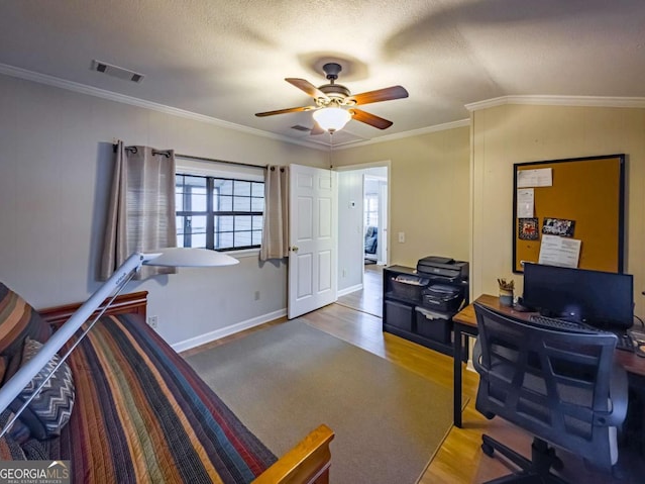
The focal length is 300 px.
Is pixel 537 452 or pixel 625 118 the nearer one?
pixel 537 452

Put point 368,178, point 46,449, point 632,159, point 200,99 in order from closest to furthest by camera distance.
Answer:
point 46,449
point 632,159
point 200,99
point 368,178

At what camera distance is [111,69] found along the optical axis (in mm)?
2120

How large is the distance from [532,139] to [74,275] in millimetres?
3855

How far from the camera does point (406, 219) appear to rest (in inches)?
151

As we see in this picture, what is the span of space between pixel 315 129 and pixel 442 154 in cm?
167

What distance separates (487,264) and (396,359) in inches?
48.6

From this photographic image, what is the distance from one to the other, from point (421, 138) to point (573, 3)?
92.7 inches

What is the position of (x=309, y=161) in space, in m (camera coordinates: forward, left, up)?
(4.35, 0.19, 1.15)

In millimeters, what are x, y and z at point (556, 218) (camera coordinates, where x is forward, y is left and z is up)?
(2316, -1777, 176)

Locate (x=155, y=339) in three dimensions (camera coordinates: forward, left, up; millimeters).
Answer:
(2013, 1103, -641)

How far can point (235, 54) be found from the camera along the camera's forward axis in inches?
73.9

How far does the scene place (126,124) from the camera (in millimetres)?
2699

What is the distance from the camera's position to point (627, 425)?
73.4 inches

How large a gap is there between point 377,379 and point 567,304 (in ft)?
4.96

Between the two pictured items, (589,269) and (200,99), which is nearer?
(589,269)

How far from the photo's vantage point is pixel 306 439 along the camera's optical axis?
107 centimetres

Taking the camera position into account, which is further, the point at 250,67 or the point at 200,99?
the point at 200,99

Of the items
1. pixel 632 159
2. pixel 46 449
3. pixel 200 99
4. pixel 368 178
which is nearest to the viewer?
pixel 46 449

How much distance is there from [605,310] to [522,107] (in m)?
1.61

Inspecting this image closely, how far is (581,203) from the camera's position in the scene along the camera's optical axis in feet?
7.26

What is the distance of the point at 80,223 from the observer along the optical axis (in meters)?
2.51

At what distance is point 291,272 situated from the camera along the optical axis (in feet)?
12.8
